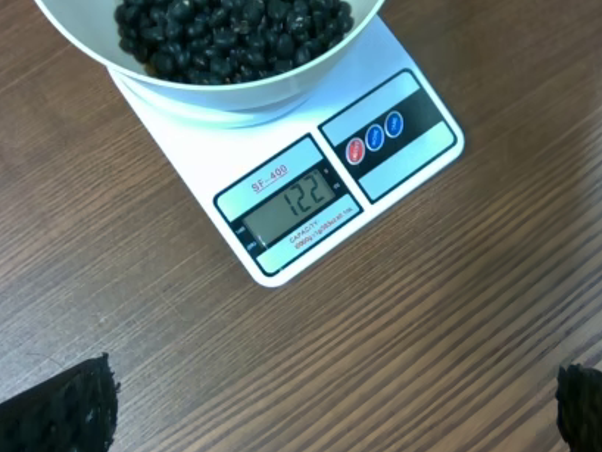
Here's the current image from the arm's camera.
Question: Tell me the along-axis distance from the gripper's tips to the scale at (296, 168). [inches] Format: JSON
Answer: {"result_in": 7.4}

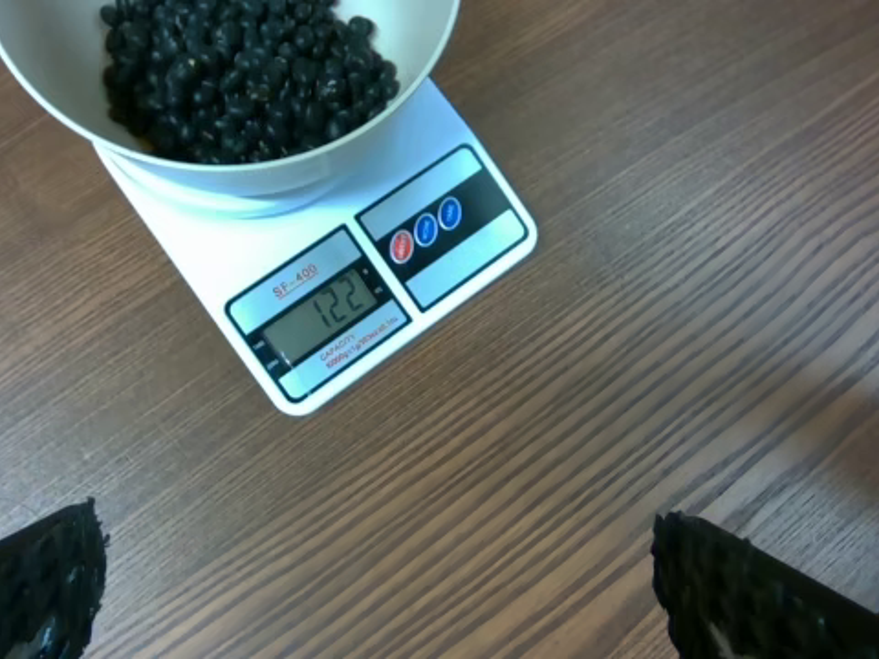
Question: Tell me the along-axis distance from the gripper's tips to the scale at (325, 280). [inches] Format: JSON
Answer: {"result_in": 7.2}

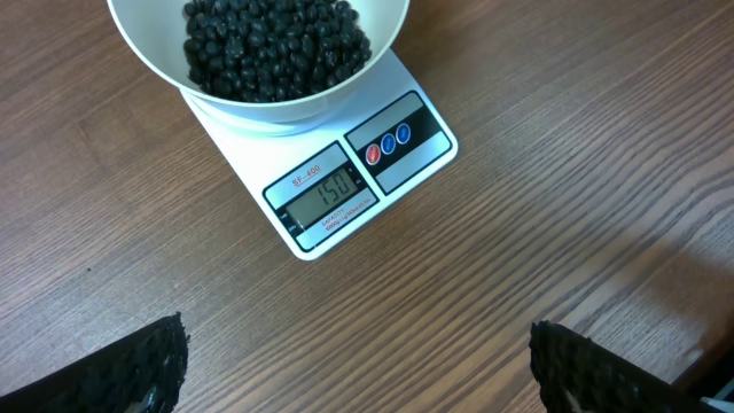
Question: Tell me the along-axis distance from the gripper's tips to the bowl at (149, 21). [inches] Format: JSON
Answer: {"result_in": 6.8}

